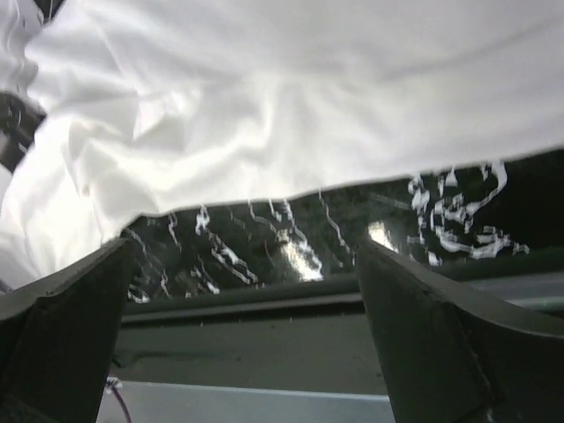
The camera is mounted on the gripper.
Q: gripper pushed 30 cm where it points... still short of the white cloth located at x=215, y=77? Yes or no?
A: No.
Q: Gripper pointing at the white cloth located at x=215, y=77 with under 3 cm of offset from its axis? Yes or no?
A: Yes.
